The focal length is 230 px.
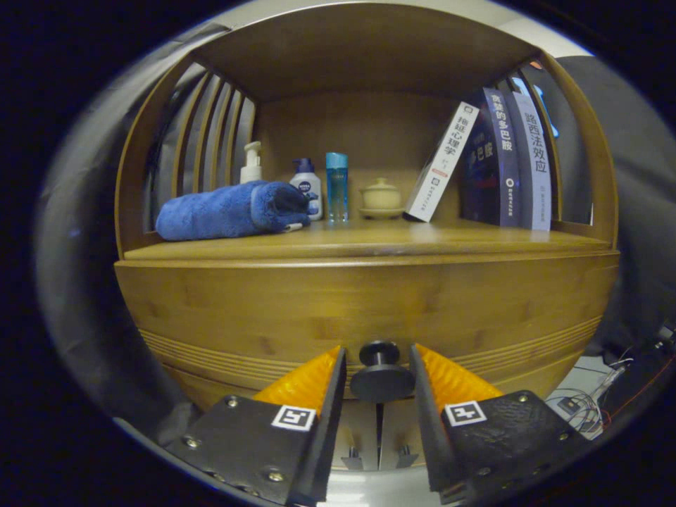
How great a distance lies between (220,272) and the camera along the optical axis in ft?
0.512

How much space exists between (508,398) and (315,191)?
1.390ft

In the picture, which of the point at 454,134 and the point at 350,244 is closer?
the point at 350,244

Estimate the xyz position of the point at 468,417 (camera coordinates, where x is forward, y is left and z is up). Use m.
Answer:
(0.051, -0.043, -0.067)

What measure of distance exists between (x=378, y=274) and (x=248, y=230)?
0.139 m

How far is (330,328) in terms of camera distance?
156 mm

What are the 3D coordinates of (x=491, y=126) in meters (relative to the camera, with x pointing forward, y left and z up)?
(0.231, -0.212, 0.222)

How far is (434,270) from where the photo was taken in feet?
0.477

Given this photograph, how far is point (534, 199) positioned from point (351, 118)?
420 millimetres

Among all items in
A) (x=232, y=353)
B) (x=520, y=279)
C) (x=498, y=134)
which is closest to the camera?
(x=520, y=279)

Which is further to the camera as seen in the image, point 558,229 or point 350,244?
point 558,229

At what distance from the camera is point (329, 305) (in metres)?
0.154

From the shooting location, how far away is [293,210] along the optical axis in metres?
0.279

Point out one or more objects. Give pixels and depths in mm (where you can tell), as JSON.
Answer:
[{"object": "slim clear blue bottle", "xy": [336, 186]}, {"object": "wooden drawer", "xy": [371, 317], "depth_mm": 153}, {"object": "bench", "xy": [371, 243]}, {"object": "saucer", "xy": [382, 214], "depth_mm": 372}, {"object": "white pump bottle", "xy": [251, 163], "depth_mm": 385}, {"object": "dark cap", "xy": [303, 165], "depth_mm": 407}]

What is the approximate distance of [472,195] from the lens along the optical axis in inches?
13.86

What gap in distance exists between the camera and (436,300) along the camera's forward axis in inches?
5.83

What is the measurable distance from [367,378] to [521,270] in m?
0.148

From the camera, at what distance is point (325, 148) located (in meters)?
0.458
